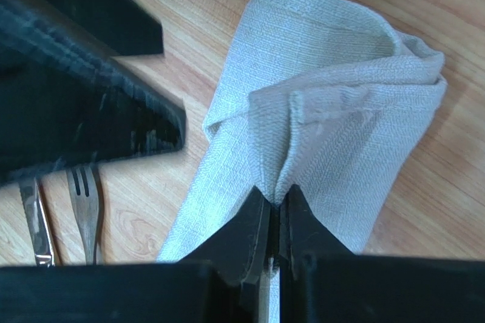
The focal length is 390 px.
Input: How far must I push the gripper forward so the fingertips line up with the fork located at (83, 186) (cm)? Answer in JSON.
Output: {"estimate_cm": 5.0}
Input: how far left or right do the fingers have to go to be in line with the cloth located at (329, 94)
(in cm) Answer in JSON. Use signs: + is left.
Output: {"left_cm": -2.0}
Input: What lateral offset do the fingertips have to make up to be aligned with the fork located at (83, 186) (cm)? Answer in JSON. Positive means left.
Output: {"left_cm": 11.6}
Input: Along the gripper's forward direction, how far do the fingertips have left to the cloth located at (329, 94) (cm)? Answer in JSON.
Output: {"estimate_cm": 1.9}
